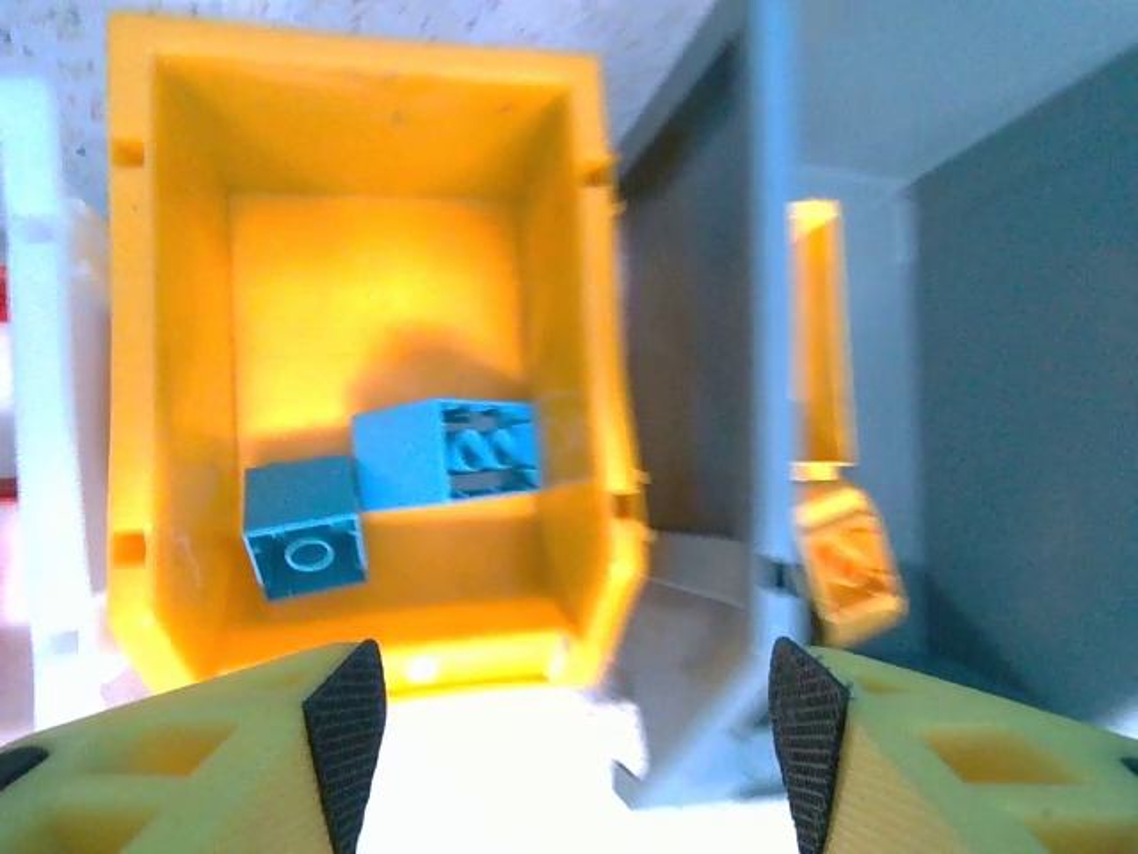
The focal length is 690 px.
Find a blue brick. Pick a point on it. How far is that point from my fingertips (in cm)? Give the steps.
Where the fingertips would meet: at (578, 680), depth: about 9.3 cm
Blue brick: at (303, 506), depth: about 20.2 cm
Ahead = object depth - fingertip depth = 20.2 - 9.3 = 10.9 cm
Right of the fingertips: about -7.9 cm
Down from the fingertips: about -1.1 cm
Distance = sqrt(ahead^2 + right^2 + down^2) = sqrt(10.9^2 + (-7.9)^2 + (-1.1)^2) = 13.5 cm
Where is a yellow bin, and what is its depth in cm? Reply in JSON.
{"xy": [358, 226], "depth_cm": 24.0}
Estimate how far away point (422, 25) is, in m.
0.259
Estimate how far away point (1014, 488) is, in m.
0.246
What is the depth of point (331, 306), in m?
0.235
